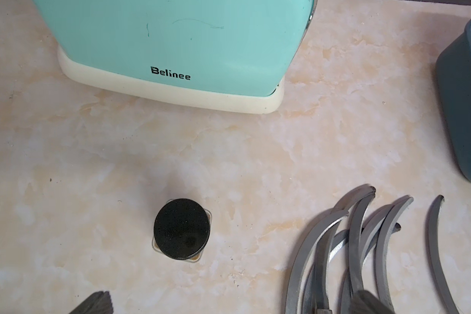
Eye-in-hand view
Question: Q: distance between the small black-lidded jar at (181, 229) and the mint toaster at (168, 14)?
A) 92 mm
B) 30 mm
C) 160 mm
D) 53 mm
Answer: C) 160 mm

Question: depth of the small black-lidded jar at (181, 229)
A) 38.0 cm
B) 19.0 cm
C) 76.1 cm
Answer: B) 19.0 cm

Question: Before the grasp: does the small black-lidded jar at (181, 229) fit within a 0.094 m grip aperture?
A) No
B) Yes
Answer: B) Yes

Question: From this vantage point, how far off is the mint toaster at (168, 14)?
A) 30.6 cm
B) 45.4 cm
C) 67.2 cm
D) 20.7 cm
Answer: D) 20.7 cm

